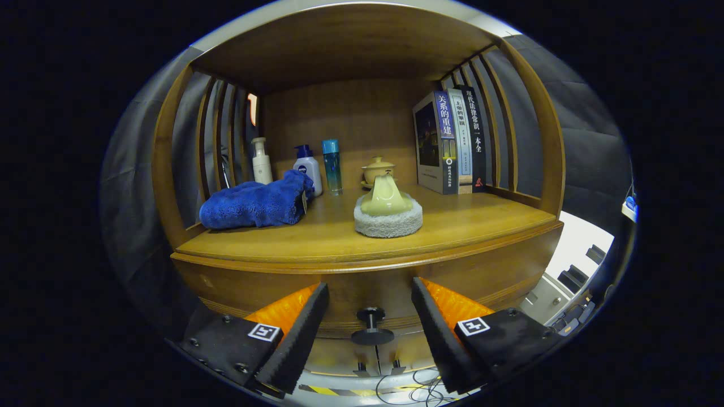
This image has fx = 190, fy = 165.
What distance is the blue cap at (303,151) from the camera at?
It's 15.7in away.
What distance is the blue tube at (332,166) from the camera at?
It's 16.3in away.
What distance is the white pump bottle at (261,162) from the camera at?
It's 15.1in away.
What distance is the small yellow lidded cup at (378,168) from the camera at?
It's 16.0in away.
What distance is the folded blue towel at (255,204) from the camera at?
It's 8.4in away.
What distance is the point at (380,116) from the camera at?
It's 17.5in away.
